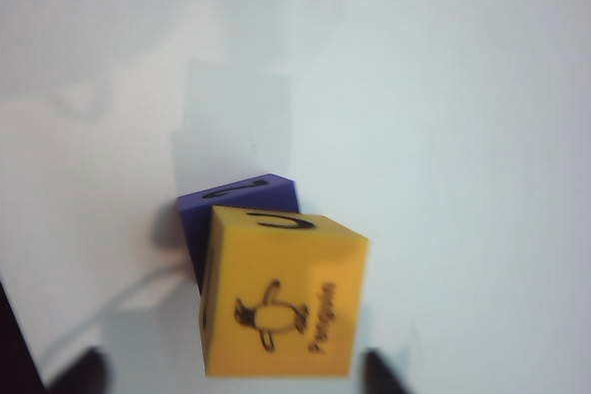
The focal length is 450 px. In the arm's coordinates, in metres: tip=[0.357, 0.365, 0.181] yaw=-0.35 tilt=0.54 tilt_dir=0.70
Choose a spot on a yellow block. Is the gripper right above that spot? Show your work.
Yellow block: pixel (284, 281)
Spot straight below the gripper: (205, 287)
Gap right in the picture ~ 0.025 m
Gap up in the picture ~ 0.003 m
Picture right, in the arm's axes = (cos(yaw), sin(yaw)) = (cos(-0.35), sin(-0.35)) = (0.939, -0.343)
Picture up, in the arm's axes = (-sin(yaw), cos(yaw)) = (0.343, 0.939)
Move = gap right * picture right + gap up * picture up = 0.025 * (0.939, -0.343) + 0.003 * (0.343, 0.939) = (0.025, -0.006) m
Goal = tip + move = (0.357, 0.365) + (0.025, -0.006) = (0.382, 0.359) m
Distance to move = sqrt(0.025**2 + (-0.006)**2) = 0.026 m
Lined up (within 0.02 m)? 0.026 >= 0.02, so no
